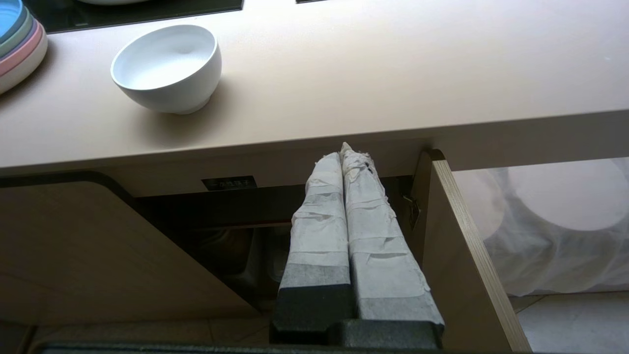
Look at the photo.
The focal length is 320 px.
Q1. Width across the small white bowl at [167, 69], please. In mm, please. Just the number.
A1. 117

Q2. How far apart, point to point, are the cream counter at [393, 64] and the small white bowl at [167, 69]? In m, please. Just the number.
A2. 0.278

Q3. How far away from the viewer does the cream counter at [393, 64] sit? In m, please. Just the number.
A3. 0.383

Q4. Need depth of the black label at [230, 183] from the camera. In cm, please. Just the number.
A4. 41.6

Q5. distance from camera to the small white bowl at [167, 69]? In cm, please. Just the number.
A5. 38.8

